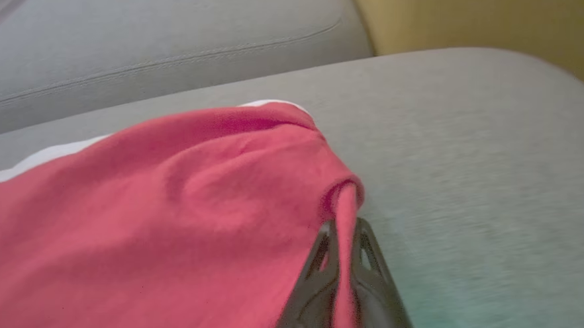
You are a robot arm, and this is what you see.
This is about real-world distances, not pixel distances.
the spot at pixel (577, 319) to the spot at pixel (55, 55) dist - 57.0 cm
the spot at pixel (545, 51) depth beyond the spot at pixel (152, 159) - 14.7 cm
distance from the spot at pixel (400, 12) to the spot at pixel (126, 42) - 33.1 cm
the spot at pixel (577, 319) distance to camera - 10.5 cm
